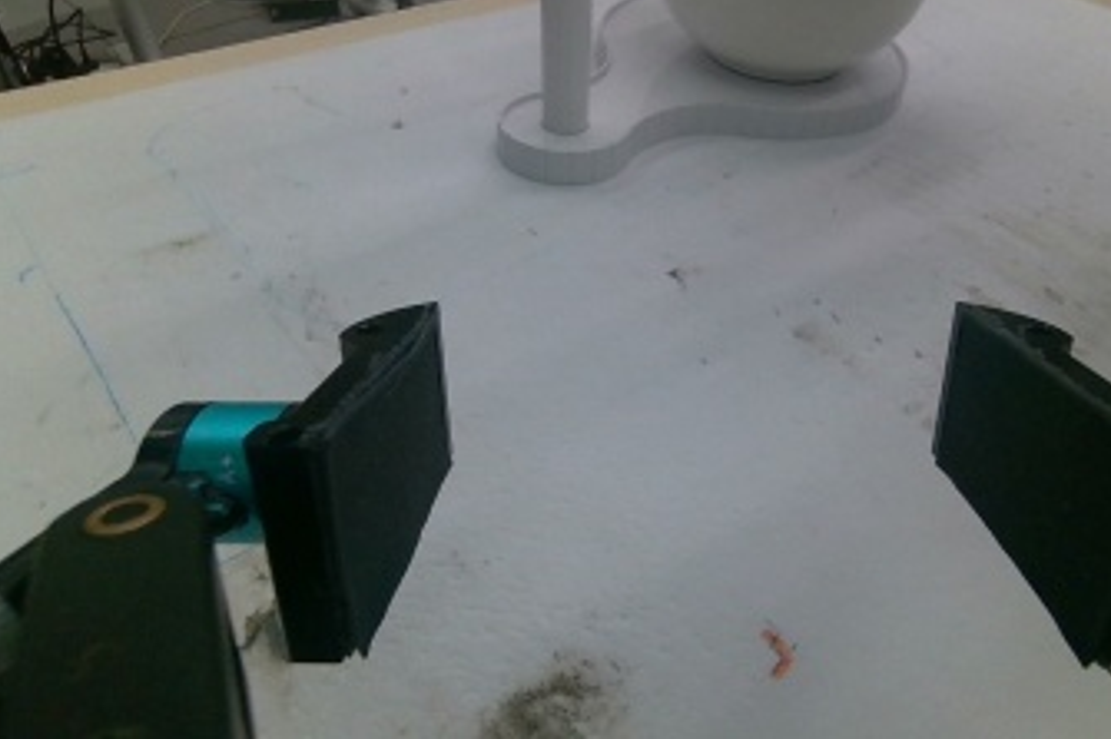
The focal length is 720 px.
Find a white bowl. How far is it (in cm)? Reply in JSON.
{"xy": [764, 1], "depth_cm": 31.2}
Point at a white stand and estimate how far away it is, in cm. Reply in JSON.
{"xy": [668, 94], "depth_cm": 34.2}
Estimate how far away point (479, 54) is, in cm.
38.9
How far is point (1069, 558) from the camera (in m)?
0.080
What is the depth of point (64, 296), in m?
0.235
